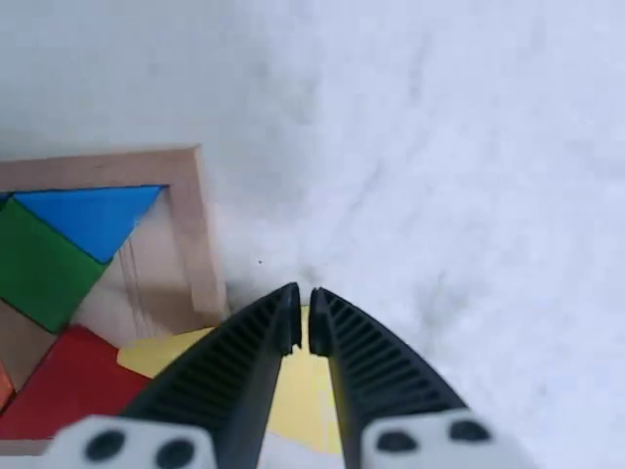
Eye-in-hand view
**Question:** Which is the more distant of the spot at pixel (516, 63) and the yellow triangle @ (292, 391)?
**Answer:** the yellow triangle @ (292, 391)

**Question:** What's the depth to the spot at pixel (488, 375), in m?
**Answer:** It's roughly 0.17m from the lens.

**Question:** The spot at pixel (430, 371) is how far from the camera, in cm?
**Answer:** Depth: 9cm.

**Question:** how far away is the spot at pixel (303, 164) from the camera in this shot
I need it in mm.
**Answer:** 150mm.

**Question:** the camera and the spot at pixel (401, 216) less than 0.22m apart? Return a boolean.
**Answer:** true

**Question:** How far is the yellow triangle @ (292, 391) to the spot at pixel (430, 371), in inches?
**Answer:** Roughly 3in in a straight line.

